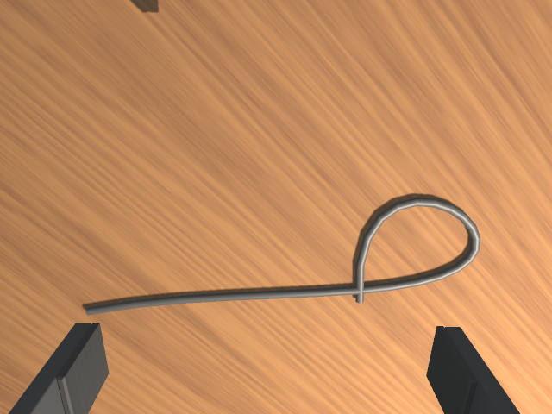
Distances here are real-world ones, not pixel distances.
Euclidean the point at x=509, y=225–the point at x=360, y=205: 11.4 cm
d(the point at x=71, y=47, the point at x=542, y=304): 40.0 cm
the point at x=71, y=47 depth from viewpoint: 24.5 cm
camera-to-point at x=495, y=335 distance: 32.4 cm
Distance (the point at x=481, y=261, the point at x=311, y=254): 13.3 cm
range to the point at x=360, y=205: 28.3 cm
viewer distance to the point at x=509, y=225: 28.8 cm
the point at x=542, y=304 observed depth: 31.3 cm
